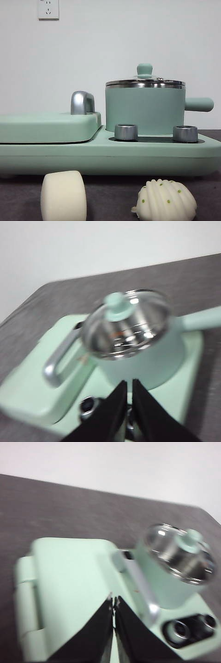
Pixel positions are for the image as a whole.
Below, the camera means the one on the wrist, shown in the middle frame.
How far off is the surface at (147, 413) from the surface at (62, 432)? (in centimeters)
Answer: approximately 32.8 cm
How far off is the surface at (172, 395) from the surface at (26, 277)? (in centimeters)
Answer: approximately 103.9 cm
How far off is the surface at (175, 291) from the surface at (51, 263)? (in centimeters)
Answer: approximately 62.1 cm
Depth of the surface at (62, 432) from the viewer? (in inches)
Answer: approximately 14.7 in
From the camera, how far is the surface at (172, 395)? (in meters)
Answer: approximately 0.336 m
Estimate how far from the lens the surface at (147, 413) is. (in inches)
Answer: approximately 3.4 in
